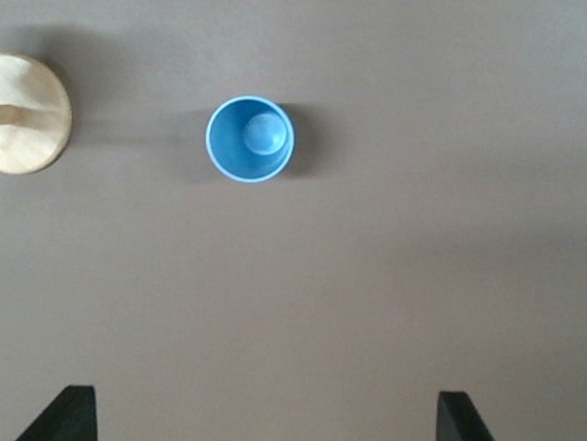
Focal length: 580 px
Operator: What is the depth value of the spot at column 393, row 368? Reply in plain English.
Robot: Maybe 67.1 cm.
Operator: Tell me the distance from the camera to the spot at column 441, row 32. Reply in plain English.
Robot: Estimated at 58.9 cm.
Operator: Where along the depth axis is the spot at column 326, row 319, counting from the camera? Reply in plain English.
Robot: The camera is 66.5 cm from the spot at column 326, row 319.
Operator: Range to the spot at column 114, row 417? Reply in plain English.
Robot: About 71.2 cm from the camera.
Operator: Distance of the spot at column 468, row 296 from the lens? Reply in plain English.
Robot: Somewhere near 64.6 cm.
